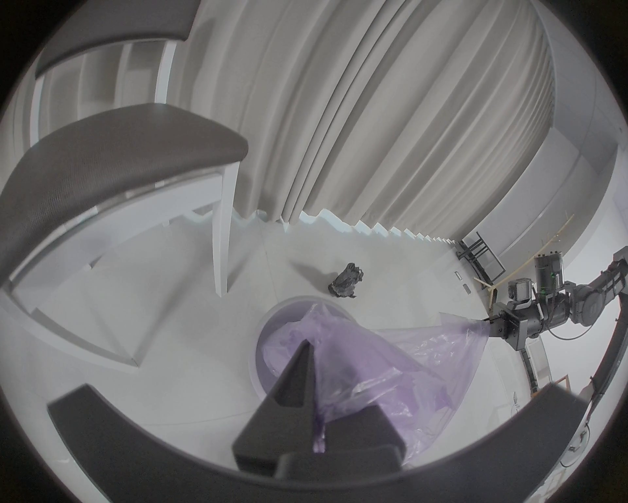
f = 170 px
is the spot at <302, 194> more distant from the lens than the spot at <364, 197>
no
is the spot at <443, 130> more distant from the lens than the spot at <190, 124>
yes
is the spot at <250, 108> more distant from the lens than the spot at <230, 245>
no
